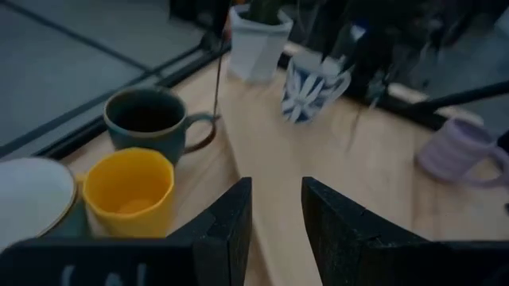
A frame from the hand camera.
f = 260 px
Which way must the smooth blue mug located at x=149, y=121 move to be centred horizontally in the photo, right or left?
Right
Would the gripper's fingertips pass the smooth blue mug on a forward move of 5in? (yes/no)
No
would moving the gripper left put more distance between it and the handle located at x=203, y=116? (yes/no)
No
